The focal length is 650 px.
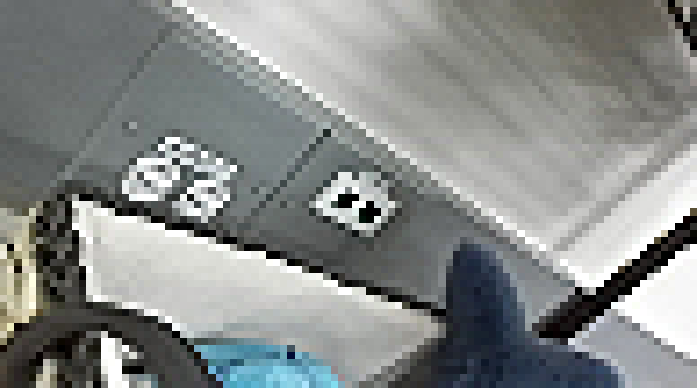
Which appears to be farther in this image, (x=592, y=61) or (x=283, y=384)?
(x=592, y=61)

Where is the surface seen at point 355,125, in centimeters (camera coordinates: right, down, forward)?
(0.4, -5.0, 47.9)

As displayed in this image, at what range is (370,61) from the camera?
44.8cm

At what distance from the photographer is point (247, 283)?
33.3 cm

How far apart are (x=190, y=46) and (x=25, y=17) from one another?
0.081 m

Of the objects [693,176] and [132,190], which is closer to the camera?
[132,190]

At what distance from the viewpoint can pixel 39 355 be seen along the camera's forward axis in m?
0.193

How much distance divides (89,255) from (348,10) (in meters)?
0.250

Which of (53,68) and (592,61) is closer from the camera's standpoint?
(53,68)

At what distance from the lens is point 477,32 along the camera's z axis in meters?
0.476

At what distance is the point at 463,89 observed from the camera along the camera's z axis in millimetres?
506

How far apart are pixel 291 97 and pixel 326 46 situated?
0.057 metres

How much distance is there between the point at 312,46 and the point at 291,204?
4.10 inches

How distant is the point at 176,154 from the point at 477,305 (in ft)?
0.725

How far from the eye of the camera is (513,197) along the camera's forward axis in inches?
24.63

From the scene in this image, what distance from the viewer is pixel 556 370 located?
16.70 inches

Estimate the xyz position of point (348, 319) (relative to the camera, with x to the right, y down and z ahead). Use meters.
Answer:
(-0.001, 0.077, 0.393)

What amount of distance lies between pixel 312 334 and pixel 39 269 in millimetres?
197

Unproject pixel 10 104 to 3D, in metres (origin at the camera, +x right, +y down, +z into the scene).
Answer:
(-0.166, -0.045, 0.302)

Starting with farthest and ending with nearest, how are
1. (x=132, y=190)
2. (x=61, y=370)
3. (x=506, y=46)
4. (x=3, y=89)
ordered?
(x=506, y=46), (x=132, y=190), (x=3, y=89), (x=61, y=370)

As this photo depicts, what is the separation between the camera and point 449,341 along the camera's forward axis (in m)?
0.442

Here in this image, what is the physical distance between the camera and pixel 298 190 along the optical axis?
1.407 feet

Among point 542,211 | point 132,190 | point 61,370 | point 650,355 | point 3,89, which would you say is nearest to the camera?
point 61,370
